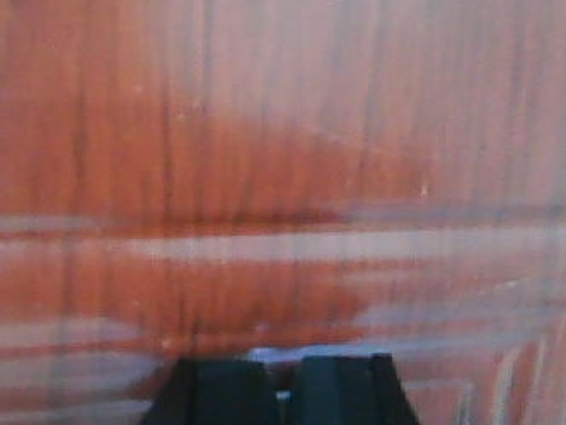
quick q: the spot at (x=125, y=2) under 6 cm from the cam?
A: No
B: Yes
A
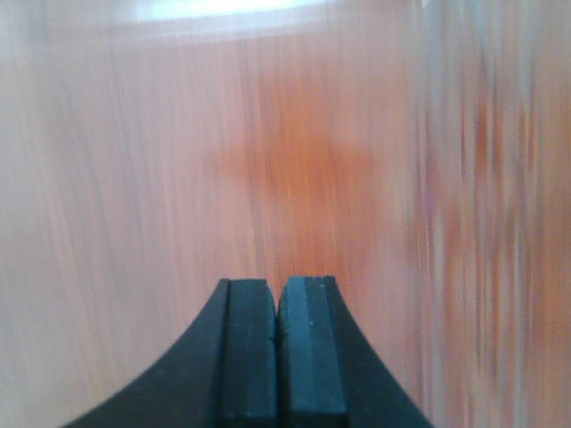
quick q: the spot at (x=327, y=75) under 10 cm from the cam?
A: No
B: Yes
A
